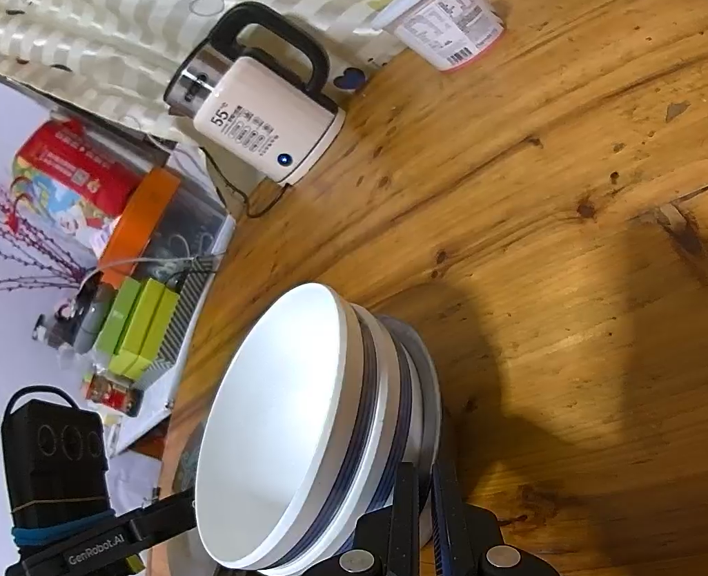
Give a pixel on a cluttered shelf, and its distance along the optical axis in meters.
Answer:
[123,282], 0.740 meters

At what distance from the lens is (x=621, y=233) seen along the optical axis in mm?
152

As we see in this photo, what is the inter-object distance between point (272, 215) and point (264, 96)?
17.1 centimetres

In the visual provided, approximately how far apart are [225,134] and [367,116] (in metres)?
0.19

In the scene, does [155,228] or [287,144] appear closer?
[287,144]

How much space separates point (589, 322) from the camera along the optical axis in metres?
0.15

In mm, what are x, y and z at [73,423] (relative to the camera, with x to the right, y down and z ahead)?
(-185, 76, 222)

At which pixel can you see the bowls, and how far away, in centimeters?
[274, 434], 17.2 centimeters

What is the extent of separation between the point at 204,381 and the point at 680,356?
1.640ft

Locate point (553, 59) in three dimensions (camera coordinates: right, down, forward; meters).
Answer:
(0.138, -0.178, 0.259)

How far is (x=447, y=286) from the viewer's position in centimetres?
22.4

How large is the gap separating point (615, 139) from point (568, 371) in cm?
12.7

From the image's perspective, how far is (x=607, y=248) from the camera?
15.5 cm

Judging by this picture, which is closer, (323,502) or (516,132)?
(323,502)

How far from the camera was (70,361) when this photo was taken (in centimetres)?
95.5

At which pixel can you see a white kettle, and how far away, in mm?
(261, 116), 522 mm

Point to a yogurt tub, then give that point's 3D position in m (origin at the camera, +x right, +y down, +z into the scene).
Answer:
(447, 26), at (0.075, -0.246, 0.333)

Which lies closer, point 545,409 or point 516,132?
point 545,409

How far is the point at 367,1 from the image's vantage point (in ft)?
1.78

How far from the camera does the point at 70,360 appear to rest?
3.133 ft

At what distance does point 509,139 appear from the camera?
0.817 feet
